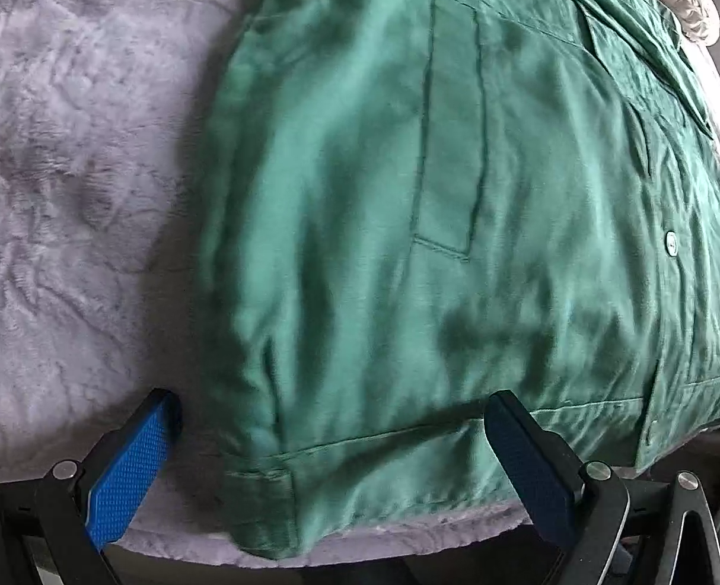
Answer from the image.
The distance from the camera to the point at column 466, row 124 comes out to 11 centimeters.
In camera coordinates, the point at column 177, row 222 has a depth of 9 centimeters.
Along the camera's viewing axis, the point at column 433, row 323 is 11 centimeters out.
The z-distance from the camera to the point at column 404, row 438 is 11 centimeters.
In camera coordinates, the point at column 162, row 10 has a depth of 9 centimeters.
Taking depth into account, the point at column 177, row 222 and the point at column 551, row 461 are 12 centimeters apart.
